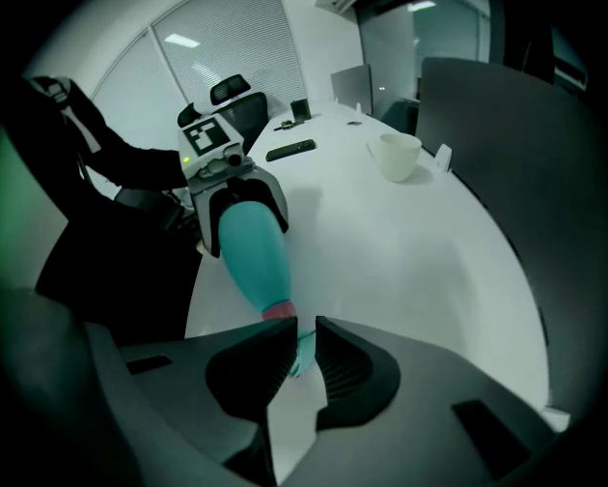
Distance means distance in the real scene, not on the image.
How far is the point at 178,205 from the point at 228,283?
1710 millimetres

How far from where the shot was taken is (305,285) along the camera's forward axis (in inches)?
7.69

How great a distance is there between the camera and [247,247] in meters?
0.157

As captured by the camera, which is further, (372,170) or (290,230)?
(372,170)

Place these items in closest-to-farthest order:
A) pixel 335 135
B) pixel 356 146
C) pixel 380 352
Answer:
pixel 380 352 → pixel 356 146 → pixel 335 135

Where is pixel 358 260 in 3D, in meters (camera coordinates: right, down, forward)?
(0.076, 0.024, 0.195)

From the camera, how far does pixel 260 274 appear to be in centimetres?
15.3

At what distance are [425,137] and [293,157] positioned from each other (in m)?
0.388

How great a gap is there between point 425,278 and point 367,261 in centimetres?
8.3

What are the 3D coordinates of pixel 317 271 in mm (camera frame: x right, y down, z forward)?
(20, 39, 202)

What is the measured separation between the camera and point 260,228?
0.542 ft

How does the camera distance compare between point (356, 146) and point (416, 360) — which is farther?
point (356, 146)

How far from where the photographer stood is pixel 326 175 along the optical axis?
0.324 m

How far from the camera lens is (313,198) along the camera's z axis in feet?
0.946

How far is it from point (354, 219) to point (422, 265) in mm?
124

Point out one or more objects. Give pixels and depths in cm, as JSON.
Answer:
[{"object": "pink collar", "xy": [280, 310], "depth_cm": 14.9}, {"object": "cup", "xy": [396, 156], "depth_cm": 21.3}, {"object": "bottle", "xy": [254, 253], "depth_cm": 15.6}]

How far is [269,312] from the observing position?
14.7 cm

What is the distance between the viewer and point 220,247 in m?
0.172
